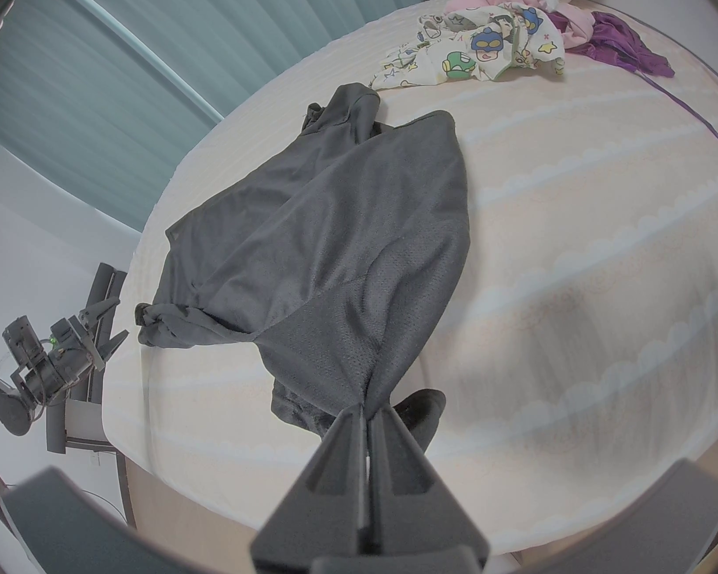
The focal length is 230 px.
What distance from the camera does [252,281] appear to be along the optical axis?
0.753 ft

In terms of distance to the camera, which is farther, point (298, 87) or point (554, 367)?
point (298, 87)

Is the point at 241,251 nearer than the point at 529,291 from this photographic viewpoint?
No

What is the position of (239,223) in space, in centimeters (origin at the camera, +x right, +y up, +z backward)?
(-16.9, 9.0, -29.5)

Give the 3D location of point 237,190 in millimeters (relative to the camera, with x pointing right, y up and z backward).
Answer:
(-196, 157, -327)

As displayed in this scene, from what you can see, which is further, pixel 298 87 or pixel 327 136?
pixel 298 87

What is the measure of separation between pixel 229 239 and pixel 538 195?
0.354m

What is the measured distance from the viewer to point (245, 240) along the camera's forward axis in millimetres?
249

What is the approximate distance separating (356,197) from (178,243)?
1.341 ft

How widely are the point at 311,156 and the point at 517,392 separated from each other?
12.40 inches

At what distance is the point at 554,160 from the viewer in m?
0.140

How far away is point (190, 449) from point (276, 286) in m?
0.234

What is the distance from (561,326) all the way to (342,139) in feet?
0.954

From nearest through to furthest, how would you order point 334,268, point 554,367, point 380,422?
point 380,422 → point 554,367 → point 334,268

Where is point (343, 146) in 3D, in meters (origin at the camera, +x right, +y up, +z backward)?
(-0.019, 0.170, -0.250)

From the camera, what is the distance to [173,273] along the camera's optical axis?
358mm

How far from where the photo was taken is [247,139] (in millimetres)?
486

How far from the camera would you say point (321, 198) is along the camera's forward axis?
203mm

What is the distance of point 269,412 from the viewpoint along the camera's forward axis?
0.172 meters

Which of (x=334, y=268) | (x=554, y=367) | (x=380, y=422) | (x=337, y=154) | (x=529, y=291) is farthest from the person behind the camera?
(x=337, y=154)

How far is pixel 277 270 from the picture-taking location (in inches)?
8.52

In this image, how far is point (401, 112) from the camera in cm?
24.4

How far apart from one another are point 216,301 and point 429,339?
23.9cm
